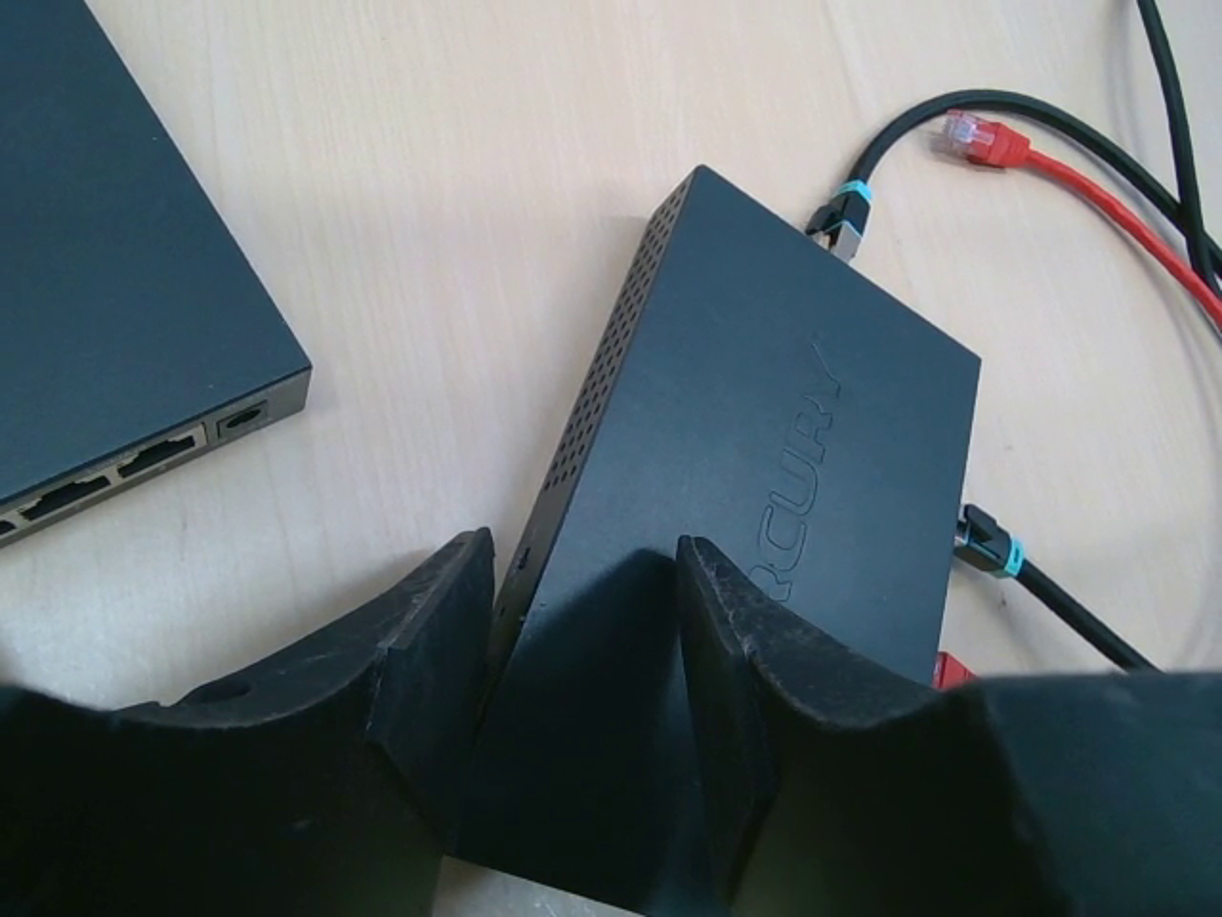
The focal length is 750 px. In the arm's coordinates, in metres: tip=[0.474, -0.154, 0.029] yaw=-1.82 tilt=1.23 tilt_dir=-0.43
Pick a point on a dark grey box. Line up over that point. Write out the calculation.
Dark grey box: at (149, 352)
Spot straight below the gripper: (587, 550)
Offset right in the picture ≈ -0.079 m
Offset up in the picture ≈ 0.025 m
Picture right, in the arm's axes = (cos(yaw), sin(yaw)) = (cos(-1.82), sin(-1.82)) = (-0.247, -0.969)
Picture up, in the arm's axes = (-sin(yaw), cos(yaw)) = (0.969, -0.247)
Move = offset right · picture right + offset up · picture up = -0.079 · (-0.247, -0.969) + 0.025 · (0.969, -0.247) = (0.044, 0.070) m
Target = tip + move = (0.474, -0.154) + (0.044, 0.070) = (0.518, -0.084) m
Length of the move = √(0.044² + 0.070²) = 0.083 m
Lined up to begin with (within 0.02 m)? 0.083 ≥ 0.02, so no
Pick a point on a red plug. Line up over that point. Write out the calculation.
Red plug: at (995, 144)
Spot straight below the gripper: (587, 550)
Offset right in the picture ≈ 0.160 m
Offset up in the picture ≈ 0.159 m
Picture right, in the arm's axes = (cos(yaw), sin(yaw)) = (cos(-1.82), sin(-1.82)) = (-0.247, -0.969)
Picture up, in the arm's axes = (-sin(yaw), cos(yaw)) = (0.969, -0.247)
Move = offset right · picture right + offset up · picture up = 0.160 · (-0.247, -0.969) + 0.159 · (0.969, -0.247) = (0.115, -0.194) m
Target = tip + move = (0.474, -0.154) + (0.115, -0.194) = (0.589, -0.348) m
Length of the move = √(0.115² + (-0.194)²) = 0.226 m
Lined up to begin with (within 0.02 m)? 0.226 ≥ 0.02, so no
